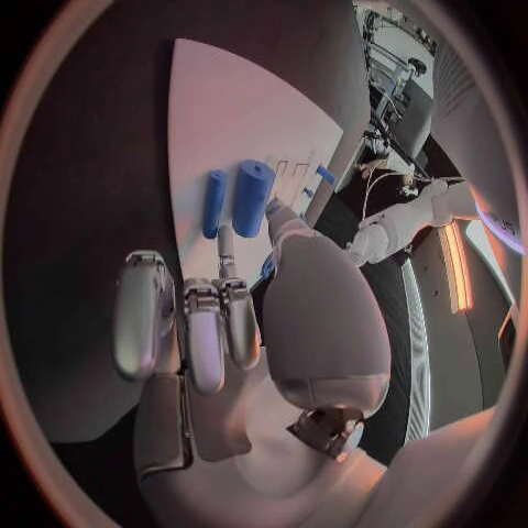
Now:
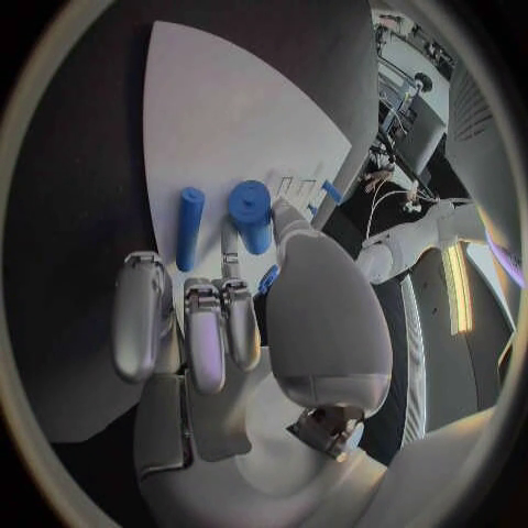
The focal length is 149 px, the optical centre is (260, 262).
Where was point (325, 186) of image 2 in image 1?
[319, 171]
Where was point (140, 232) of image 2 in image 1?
[161, 215]
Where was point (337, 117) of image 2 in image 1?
[326, 106]
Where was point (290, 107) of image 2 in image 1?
[284, 103]
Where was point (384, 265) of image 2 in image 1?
[380, 245]
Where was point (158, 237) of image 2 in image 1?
[179, 218]
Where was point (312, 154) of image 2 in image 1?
[305, 142]
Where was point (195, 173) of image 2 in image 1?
[208, 163]
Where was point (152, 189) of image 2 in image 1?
[174, 177]
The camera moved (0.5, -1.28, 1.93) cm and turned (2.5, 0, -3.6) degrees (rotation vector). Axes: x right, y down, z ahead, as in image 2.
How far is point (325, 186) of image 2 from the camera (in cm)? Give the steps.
Match in image 1: (319, 171)
Lens distortion: too large to triangulate
Depth by eye ≈ 25.2 cm
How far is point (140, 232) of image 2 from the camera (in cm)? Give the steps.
Match in image 1: (161, 215)
Lens distortion: too large to triangulate
Depth by eye ≈ 7.5 cm
